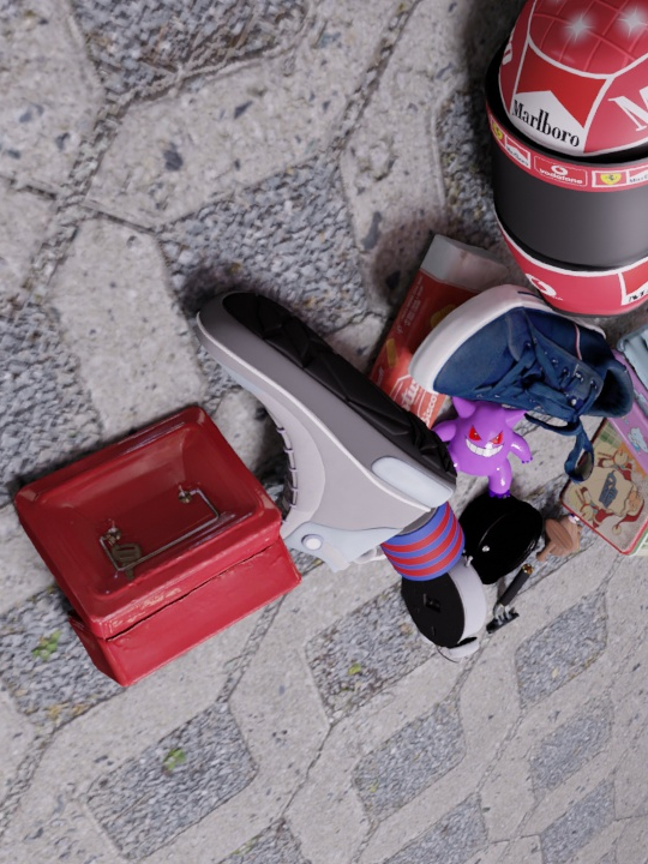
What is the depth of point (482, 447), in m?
1.001
